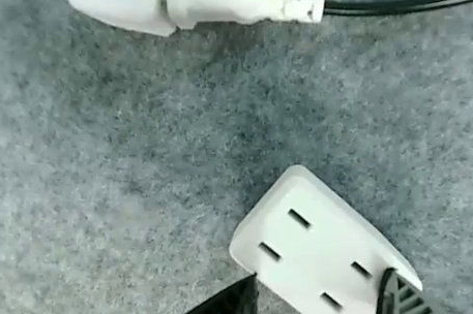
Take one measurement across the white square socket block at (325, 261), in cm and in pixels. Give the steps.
True size ≈ 3.0 cm
Opposite edges: (289, 303), (363, 218)
Size in pixels = √((363 − 289)² + (303 − 218)²) = 113 px
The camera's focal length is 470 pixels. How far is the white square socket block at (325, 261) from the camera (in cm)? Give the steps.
Depth = focal length × true size ÷ size in pixels = 470 × 3.0 ÷ 113 = 12.5 cm
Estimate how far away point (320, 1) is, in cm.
10.2
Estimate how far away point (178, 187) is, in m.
0.119
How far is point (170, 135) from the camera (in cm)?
11.5
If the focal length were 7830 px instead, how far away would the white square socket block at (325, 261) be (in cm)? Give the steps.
Depth = focal length × true size ÷ size in pixels = 7830 × 3.0 ÷ 113 = 207.9 cm
